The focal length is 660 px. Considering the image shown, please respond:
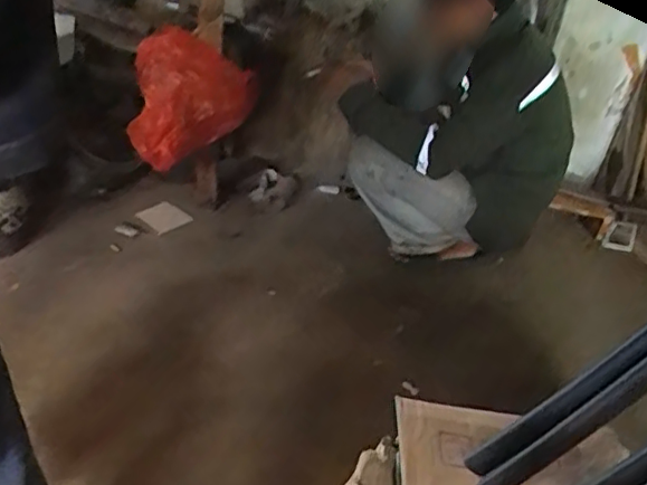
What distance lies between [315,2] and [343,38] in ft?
0.438

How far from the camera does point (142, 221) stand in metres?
1.887

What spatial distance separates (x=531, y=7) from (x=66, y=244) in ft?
4.586

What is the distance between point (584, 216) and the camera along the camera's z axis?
1984mm

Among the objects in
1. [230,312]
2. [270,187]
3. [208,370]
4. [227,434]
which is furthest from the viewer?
[270,187]

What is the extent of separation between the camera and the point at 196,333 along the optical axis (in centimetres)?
166.2

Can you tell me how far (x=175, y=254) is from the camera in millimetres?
1887

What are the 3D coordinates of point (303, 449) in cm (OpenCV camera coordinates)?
(-4.1, 42.2, 133.0)

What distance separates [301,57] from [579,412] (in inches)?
57.30

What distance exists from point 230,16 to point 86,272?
82.9 cm

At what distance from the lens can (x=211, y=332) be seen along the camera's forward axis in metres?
1.669

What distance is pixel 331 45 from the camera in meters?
1.845

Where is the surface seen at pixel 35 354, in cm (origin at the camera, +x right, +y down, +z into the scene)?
(-66.5, 25.9, 151.2)

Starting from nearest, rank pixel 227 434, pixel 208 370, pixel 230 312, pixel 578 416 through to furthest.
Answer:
pixel 578 416, pixel 227 434, pixel 208 370, pixel 230 312

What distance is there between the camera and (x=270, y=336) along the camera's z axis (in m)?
1.647

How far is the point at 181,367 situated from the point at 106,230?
1.653 feet

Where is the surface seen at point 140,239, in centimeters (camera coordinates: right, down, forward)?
(-51.1, -0.8, 183.1)

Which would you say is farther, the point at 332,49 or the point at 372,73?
the point at 332,49

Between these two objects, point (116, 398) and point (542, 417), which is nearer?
point (542, 417)

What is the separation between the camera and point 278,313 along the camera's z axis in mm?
1712

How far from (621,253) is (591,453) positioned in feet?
4.052

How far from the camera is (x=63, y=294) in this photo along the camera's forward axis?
1685 mm

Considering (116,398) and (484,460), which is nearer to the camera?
(484,460)
